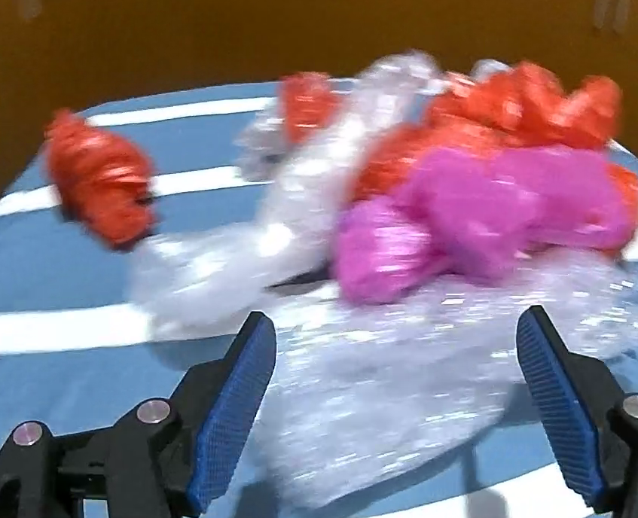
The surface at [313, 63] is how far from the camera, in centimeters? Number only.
117.2
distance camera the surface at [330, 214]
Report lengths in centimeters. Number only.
22.7
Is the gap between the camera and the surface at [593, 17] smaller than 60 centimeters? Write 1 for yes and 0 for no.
0
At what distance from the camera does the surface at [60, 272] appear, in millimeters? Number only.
255
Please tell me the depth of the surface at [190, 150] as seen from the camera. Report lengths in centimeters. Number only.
36.6
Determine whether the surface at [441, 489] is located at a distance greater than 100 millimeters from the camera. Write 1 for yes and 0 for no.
1
